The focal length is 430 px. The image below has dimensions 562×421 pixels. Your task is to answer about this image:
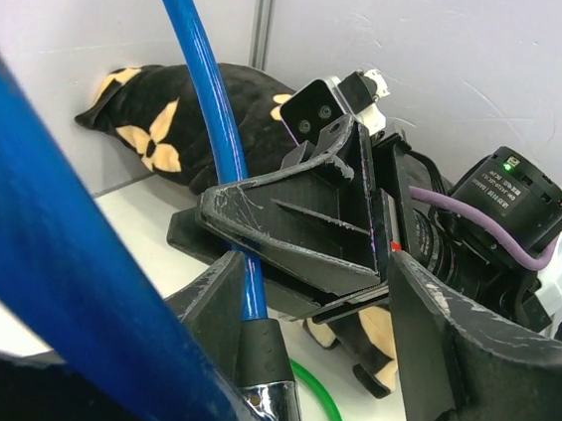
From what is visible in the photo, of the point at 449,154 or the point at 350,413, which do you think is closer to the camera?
the point at 350,413

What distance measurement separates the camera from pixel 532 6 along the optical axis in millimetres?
623

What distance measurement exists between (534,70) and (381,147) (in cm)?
58.8

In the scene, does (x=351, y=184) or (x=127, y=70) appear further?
(x=127, y=70)

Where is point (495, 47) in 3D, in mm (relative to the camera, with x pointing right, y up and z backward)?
(358, 272, -677)

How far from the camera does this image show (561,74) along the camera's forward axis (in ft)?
2.082

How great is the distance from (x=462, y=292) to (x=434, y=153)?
61.6cm

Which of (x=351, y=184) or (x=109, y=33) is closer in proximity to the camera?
(x=351, y=184)

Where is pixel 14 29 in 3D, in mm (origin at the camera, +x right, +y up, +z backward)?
(-338, 233, -579)

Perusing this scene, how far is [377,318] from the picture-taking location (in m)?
0.461

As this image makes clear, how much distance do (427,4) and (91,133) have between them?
0.608m

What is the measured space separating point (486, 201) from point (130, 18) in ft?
2.146

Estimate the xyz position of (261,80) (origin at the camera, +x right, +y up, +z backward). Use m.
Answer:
(-0.031, 0.216, -0.720)

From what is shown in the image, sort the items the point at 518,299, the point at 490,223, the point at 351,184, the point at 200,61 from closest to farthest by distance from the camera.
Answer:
the point at 200,61, the point at 351,184, the point at 490,223, the point at 518,299

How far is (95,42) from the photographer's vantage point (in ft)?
2.206

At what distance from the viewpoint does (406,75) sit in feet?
2.580

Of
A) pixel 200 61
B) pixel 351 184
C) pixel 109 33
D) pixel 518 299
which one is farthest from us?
pixel 109 33

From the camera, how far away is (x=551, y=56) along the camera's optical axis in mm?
632

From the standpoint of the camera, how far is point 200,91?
17.8 centimetres

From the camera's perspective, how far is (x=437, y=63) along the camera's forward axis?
0.743m

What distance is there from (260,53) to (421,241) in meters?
0.825

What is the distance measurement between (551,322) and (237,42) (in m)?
0.810

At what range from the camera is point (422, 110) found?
0.792m
